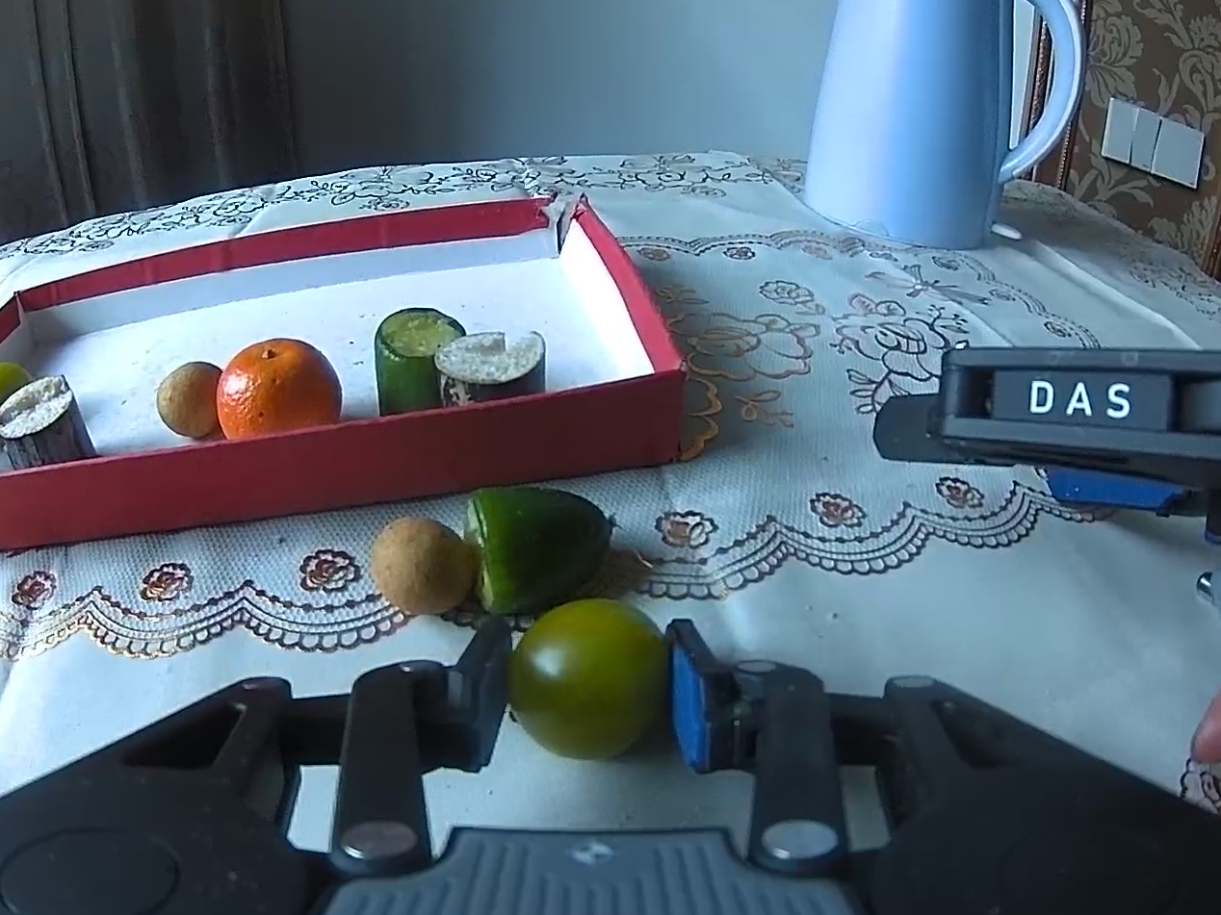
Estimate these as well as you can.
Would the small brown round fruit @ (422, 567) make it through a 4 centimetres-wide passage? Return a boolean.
true
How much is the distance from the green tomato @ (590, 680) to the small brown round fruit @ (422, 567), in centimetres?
Roughly 5.9 centimetres in a straight line.
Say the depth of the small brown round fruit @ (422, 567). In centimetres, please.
Roughly 16.9 centimetres from the viewpoint.
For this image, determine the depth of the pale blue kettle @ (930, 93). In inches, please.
It's about 15.8 inches away.
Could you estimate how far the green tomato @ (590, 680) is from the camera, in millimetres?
The green tomato @ (590, 680) sits about 129 millimetres away.
